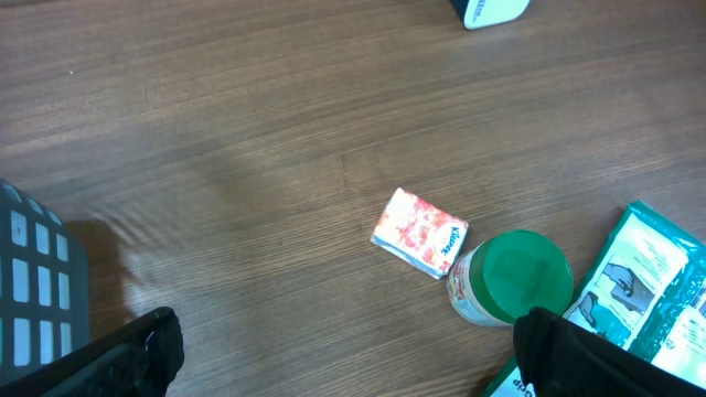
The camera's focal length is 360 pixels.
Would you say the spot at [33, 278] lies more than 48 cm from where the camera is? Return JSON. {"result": false}
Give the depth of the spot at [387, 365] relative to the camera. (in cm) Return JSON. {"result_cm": 30.0}
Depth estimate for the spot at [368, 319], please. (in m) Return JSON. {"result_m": 0.312}
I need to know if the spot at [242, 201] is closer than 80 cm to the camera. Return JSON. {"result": true}
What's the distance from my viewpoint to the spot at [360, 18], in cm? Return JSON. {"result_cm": 43.5}
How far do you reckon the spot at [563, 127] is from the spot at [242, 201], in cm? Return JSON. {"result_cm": 35.5}
